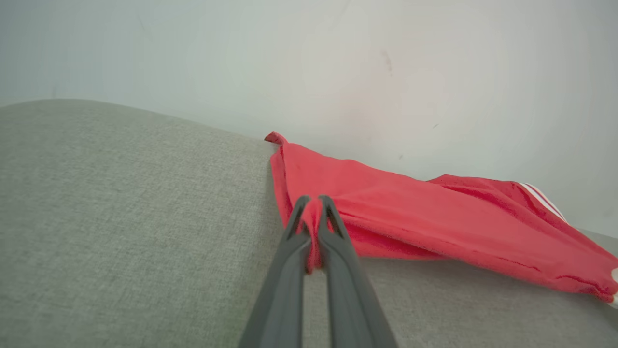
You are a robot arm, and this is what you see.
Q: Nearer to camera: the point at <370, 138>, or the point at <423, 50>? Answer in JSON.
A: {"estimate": "point at <423, 50>"}
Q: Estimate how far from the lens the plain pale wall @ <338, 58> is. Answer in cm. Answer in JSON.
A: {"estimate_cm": 41.9}
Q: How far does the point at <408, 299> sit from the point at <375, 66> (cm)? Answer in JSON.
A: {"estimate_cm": 40.6}
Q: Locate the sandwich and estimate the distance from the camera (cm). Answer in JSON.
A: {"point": null, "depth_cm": null}
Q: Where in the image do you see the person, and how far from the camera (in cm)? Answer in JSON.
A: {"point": null, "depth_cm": null}
